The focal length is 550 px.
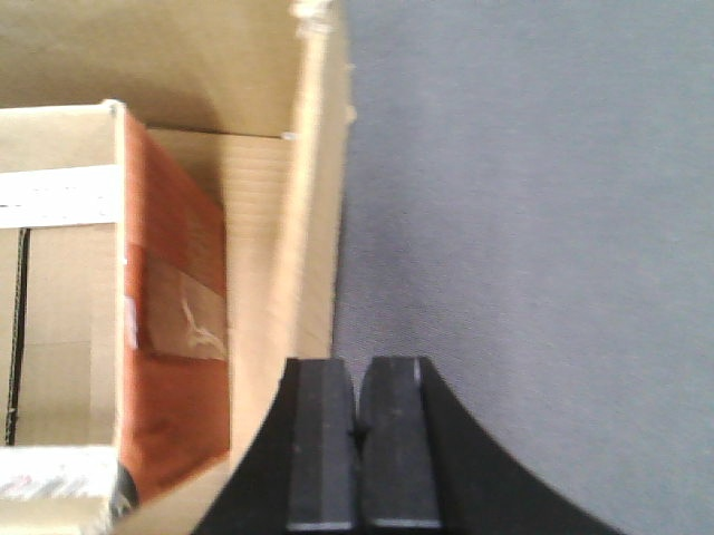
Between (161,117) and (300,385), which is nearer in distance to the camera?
(300,385)

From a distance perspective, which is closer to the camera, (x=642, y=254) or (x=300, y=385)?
(x=300, y=385)

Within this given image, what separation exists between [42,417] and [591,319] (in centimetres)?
33.5

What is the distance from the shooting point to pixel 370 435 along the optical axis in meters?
0.089

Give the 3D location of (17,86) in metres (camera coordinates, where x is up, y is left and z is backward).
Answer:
(0.089, 0.185, -0.302)

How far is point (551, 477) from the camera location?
1.077ft

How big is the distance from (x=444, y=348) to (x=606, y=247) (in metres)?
0.124

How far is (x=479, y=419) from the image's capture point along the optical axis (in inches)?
13.52

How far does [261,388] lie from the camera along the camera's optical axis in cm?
32.9

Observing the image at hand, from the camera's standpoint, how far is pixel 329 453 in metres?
0.083

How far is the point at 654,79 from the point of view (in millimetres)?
393

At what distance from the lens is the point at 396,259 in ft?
1.209

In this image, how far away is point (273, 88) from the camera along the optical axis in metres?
0.311

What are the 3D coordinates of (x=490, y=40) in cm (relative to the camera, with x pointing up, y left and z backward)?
(15.4, -9.7, -40.6)

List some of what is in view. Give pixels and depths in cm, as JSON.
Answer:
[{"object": "mat", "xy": [536, 223], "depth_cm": 36.8}]

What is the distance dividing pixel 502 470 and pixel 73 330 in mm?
317

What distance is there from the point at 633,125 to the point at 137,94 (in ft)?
1.059

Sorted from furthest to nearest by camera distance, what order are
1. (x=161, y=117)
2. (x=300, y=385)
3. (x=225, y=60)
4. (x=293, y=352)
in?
1. (x=161, y=117)
2. (x=225, y=60)
3. (x=293, y=352)
4. (x=300, y=385)
